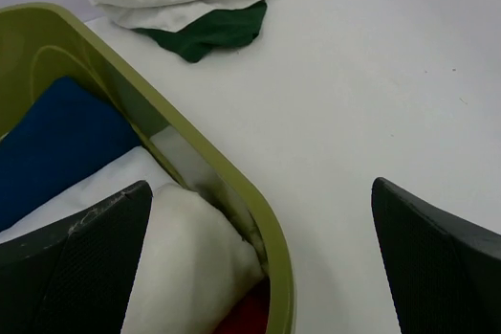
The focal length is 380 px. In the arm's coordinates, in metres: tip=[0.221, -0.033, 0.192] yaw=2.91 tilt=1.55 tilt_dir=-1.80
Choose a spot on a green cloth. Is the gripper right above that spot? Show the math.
Green cloth: pixel (223, 28)
Going straight down, the gripper lands at: (267, 213)
Offset right in the image ≈ -0.080 m
Offset up in the image ≈ 0.347 m
Image right, in the arm's axes = (cos(yaw), sin(yaw)) = (cos(2.91), sin(2.91)) = (-0.973, 0.230)
Image up, in the arm's axes = (-sin(yaw), cos(yaw)) = (-0.230, -0.973)
Move = offset right × image right + offset up × image up = -0.080 × (-0.973, 0.230) + 0.347 × (-0.230, -0.973) = (-0.002, -0.356) m
Goal = tip + move = (0.221, -0.033) + (-0.002, -0.356) = (0.219, -0.389) m
Length of the move = √((-0.002)² + (-0.356)²) = 0.356 m
Lined up (within 0.02 m)? 0.356 ≥ 0.02, so no
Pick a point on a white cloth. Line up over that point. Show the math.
White cloth: pixel (197, 267)
Going straight down, the gripper lands at: (267, 213)
Offset right in the image ≈ -0.047 m
Offset up in the image ≈ -0.006 m
Image right, in the arm's axes = (cos(yaw), sin(yaw)) = (cos(2.91), sin(2.91)) = (-0.973, 0.230)
Image up, in the arm's axes = (-sin(yaw), cos(yaw)) = (-0.230, -0.973)
Move = offset right × image right + offset up × image up = -0.047 × (-0.973, 0.230) + (-0.006) × (-0.230, -0.973) = (0.047, -0.005) m
Goal = tip + move = (0.221, -0.033) + (0.047, -0.005) = (0.268, -0.038) m
Length of the move = √(0.047² + (-0.005)²) = 0.047 m
Already lined up (within 0.02 m)? 0.047 ≥ 0.02, so no
